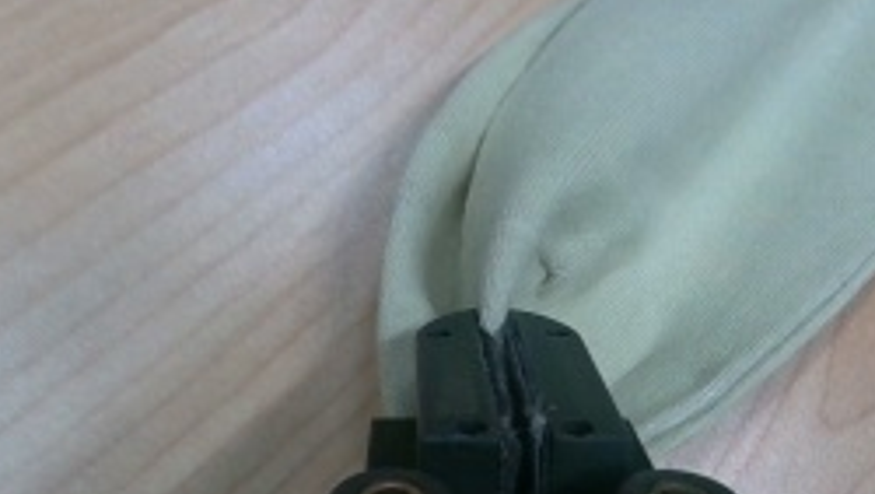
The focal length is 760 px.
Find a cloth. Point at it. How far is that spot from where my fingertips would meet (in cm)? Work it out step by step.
Where the fingertips would meet: pixel (485, 405), depth ≈ 11.4 cm
Cloth: pixel (691, 152), depth ≈ 12.6 cm
Ahead = object depth − fingertip depth = 12.6 − 11.4 = 1.2 cm
Right of the fingertips ≈ 3.5 cm
Down from the fingertips ≈ -4.1 cm
Total distance = √(ahead² + right² + down²) = √(1.2² + 3.5² + (-4.1)²) = 5.5 cm
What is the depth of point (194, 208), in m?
0.119
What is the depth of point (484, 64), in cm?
13.1
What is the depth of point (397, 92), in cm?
13.4
